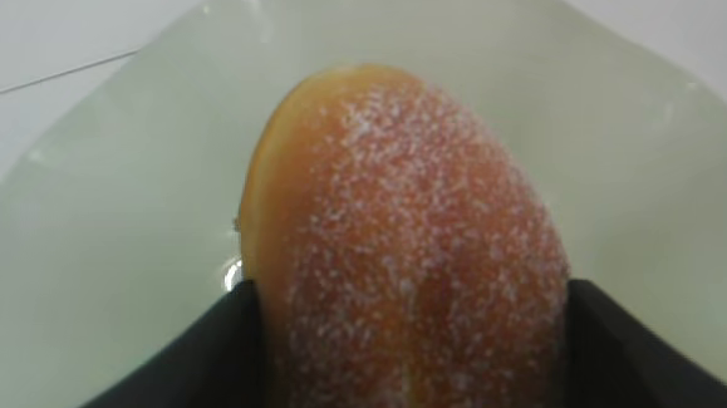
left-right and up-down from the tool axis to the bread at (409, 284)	Left by 1 mm; up by 20 mm.
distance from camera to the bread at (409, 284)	98 mm.
